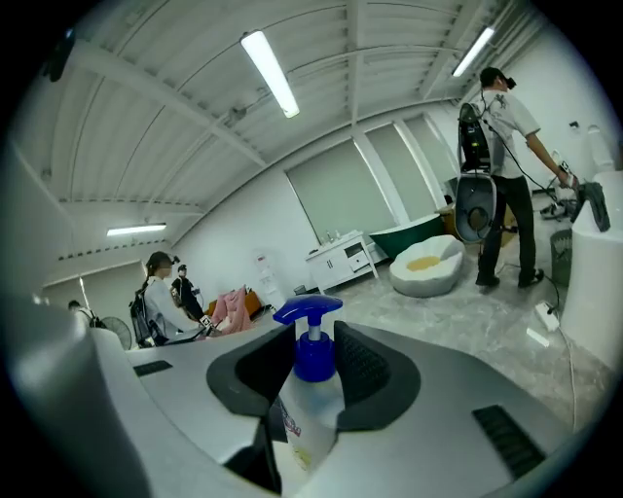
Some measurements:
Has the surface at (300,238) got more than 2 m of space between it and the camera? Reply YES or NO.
YES

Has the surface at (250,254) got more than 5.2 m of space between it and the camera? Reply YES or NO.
NO

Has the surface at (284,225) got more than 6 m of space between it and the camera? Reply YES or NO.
NO

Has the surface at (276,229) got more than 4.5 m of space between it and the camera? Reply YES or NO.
NO

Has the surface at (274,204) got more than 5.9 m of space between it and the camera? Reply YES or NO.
NO

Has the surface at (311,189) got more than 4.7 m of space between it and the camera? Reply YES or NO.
NO

